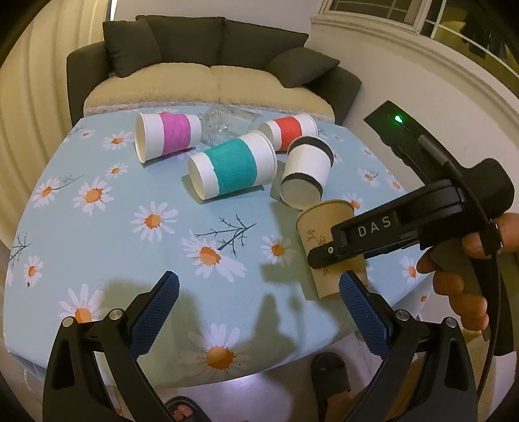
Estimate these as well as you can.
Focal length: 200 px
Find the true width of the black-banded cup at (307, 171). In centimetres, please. 5.9 centimetres
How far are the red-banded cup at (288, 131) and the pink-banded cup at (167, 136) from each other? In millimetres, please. 191 millimetres
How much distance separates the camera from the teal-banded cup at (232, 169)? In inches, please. 8.3 inches
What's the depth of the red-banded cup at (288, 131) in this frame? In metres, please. 0.310 metres
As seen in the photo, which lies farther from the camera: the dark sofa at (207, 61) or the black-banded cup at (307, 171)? the dark sofa
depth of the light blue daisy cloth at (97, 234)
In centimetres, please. 16.5 centimetres
